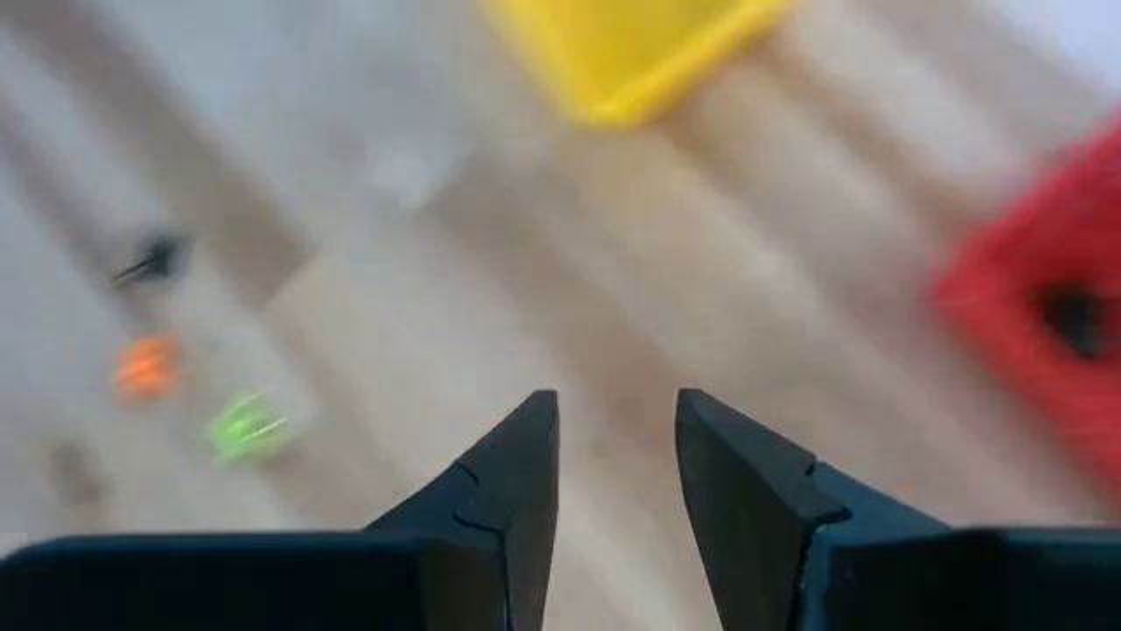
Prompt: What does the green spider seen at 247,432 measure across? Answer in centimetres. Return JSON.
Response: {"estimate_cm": 3.0}

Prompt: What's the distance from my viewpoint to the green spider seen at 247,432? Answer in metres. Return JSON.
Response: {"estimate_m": 0.243}

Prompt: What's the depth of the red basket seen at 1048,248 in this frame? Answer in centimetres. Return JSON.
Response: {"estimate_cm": 20.0}

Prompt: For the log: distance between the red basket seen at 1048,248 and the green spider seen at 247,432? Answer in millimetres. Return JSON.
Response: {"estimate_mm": 321}

